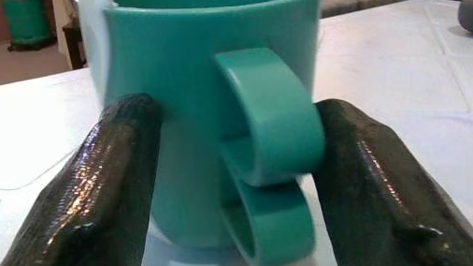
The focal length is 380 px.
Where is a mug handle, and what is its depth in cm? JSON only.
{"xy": [265, 150], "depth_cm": 7.3}
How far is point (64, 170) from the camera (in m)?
0.067
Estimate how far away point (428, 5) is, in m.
0.498
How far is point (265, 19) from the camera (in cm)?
10.0
